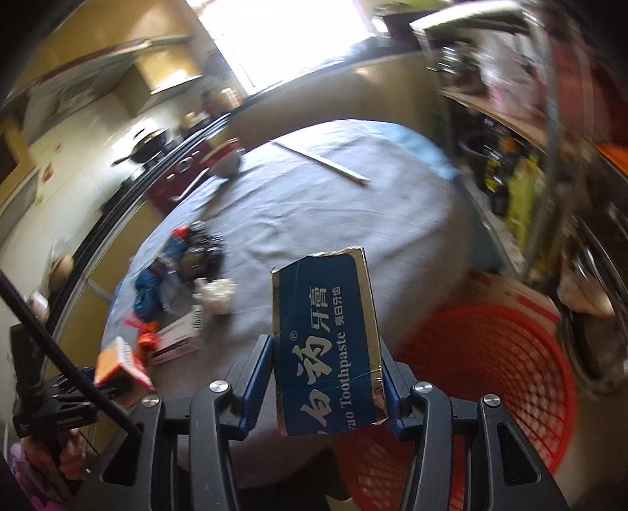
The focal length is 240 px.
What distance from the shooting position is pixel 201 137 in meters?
1.10

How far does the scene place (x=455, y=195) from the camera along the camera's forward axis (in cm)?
22.5

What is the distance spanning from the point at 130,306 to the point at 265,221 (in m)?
0.40

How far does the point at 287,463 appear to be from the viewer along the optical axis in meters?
0.18

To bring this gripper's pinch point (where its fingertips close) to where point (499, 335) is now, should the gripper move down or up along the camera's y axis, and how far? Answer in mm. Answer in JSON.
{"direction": "down", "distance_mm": 28}

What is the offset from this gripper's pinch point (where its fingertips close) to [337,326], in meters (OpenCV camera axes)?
(0.007, -0.015, -0.023)

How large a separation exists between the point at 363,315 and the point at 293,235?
23.1cm

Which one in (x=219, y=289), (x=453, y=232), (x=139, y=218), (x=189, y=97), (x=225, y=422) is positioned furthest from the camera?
(x=189, y=97)

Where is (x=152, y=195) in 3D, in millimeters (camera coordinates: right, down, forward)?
(-706, -345, 807)

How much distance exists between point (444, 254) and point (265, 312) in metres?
0.19

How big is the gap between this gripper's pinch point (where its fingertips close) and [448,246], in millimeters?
160

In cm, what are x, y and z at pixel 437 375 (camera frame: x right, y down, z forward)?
(15.2, 12.6, 26.4)

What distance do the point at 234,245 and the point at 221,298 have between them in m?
0.14

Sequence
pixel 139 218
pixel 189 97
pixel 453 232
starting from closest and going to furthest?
pixel 453 232
pixel 139 218
pixel 189 97

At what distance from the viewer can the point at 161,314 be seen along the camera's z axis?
0.33 meters

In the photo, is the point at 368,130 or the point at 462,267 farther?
the point at 368,130

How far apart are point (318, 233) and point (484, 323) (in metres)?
0.22

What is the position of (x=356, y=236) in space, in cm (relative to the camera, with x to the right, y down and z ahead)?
(4.3, -4.6, 26.6)

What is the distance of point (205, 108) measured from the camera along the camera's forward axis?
1.59m

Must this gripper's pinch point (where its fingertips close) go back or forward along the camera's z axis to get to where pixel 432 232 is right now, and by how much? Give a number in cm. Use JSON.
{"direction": "forward", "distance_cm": 8.4}

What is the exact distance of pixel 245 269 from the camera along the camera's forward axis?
1.041 feet

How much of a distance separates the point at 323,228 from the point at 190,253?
0.654 ft

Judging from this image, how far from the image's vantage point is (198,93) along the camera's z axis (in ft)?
4.99

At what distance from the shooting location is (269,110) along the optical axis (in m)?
1.32

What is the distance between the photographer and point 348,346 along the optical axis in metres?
0.10

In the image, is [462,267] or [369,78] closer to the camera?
[462,267]

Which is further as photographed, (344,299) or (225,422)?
(344,299)
